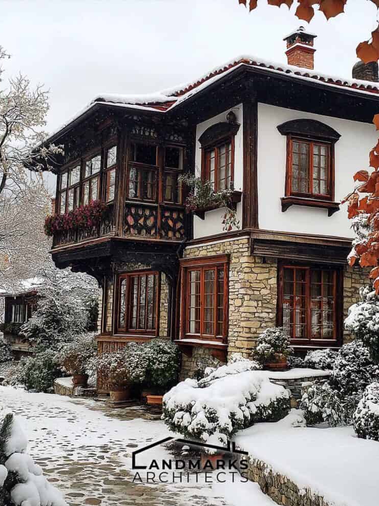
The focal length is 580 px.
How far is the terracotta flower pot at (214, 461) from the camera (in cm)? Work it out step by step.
Edge pixels: (201, 462), (224, 462)
True size: about 33.4 cm
Size in the image = 224 - 201 = 23 px
Distance = focal length * true size / size in the image = 580 * 33.4 / 23 = 842.3 cm
